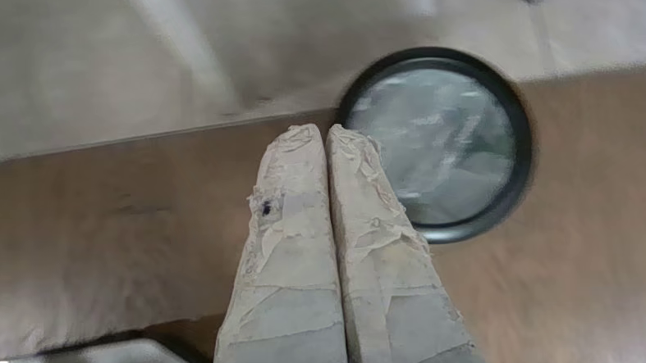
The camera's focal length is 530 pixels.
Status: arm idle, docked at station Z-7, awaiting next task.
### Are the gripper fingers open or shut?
The gripper fingers are shut, or very nearly so.

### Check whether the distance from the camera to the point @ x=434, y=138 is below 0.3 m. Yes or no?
No

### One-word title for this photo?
Gripper

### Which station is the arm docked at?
Station Z-7

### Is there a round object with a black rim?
Yes, there is a round object with a black rim.

